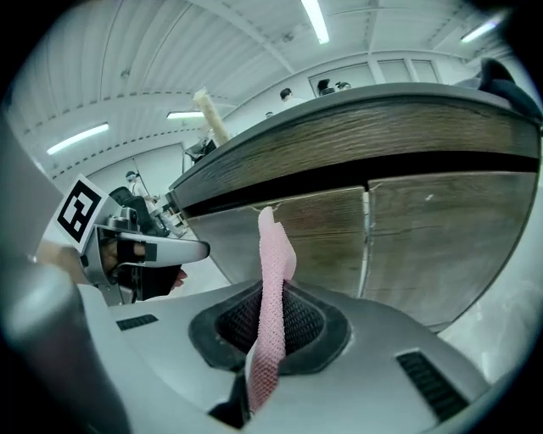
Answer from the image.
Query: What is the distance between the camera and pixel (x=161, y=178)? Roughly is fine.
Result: Around 122 in
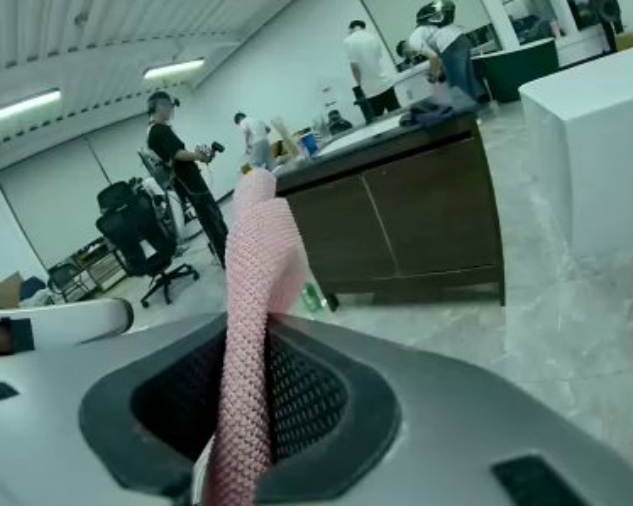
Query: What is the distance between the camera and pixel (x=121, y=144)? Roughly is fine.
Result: Around 139 in
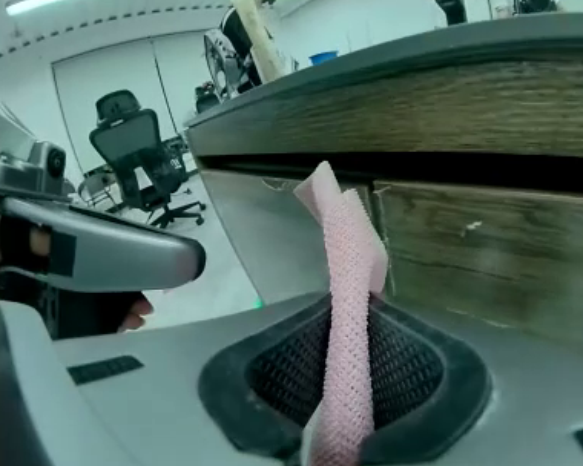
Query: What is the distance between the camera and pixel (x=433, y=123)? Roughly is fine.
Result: Around 4 in
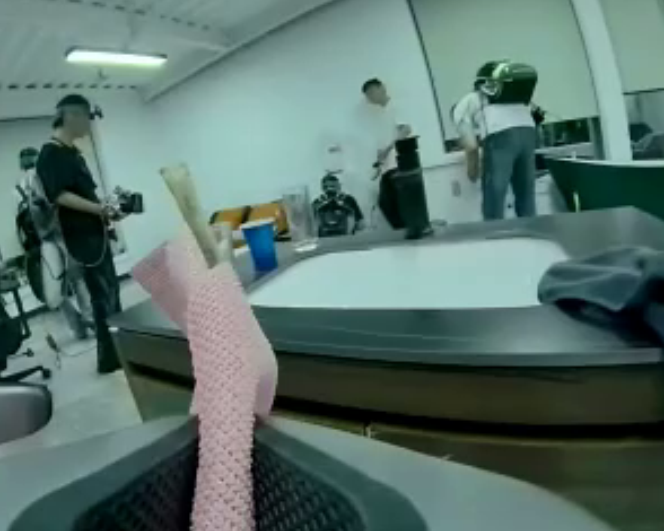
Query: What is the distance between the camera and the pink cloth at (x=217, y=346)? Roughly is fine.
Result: Around 4 in
